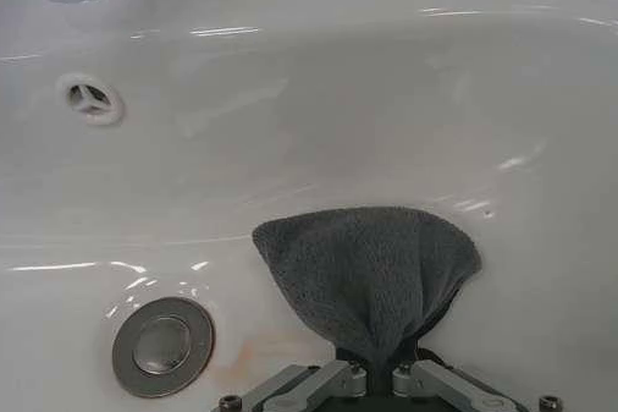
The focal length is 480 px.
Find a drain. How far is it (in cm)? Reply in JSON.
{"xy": [164, 345], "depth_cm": 27.6}
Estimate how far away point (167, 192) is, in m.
0.265
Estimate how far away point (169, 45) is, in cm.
21.0
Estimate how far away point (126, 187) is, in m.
0.264
